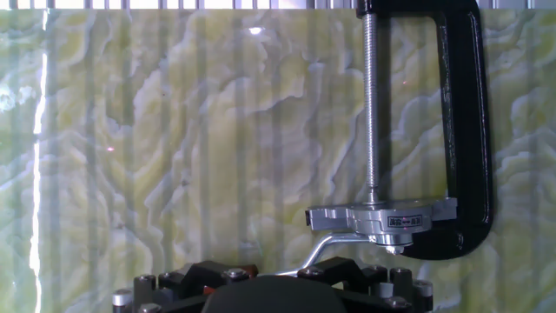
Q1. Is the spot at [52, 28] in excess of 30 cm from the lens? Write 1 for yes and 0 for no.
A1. 1

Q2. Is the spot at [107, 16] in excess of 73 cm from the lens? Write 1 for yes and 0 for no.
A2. 0

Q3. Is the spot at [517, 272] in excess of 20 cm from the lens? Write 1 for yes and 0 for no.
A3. 1

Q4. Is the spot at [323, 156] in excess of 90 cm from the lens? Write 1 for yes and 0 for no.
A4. 0

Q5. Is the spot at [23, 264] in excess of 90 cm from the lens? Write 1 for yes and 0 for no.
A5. 0

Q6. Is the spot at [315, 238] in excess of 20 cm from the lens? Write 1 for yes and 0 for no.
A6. 1

